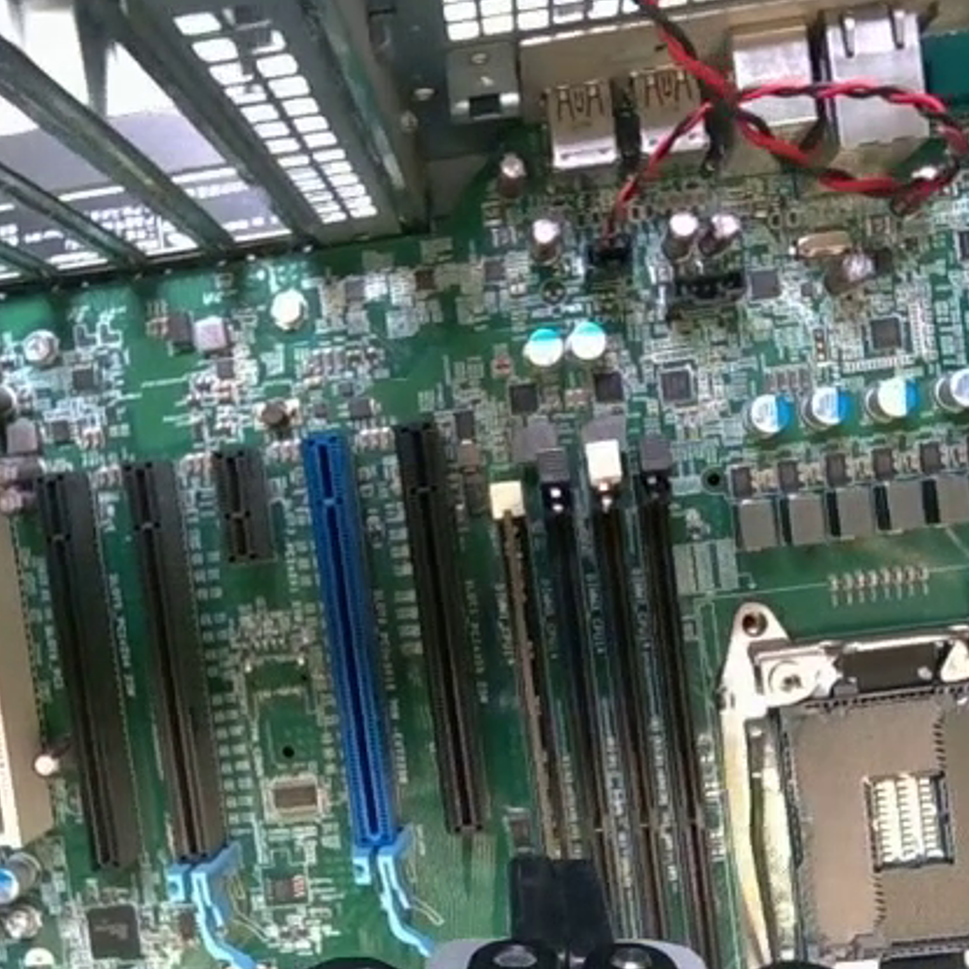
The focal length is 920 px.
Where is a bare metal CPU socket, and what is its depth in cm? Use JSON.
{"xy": [904, 778], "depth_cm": 20.1}
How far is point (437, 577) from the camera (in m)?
0.198
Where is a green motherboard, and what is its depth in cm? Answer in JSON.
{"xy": [192, 388], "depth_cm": 21.0}
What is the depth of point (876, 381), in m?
0.200
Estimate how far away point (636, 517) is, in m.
0.203
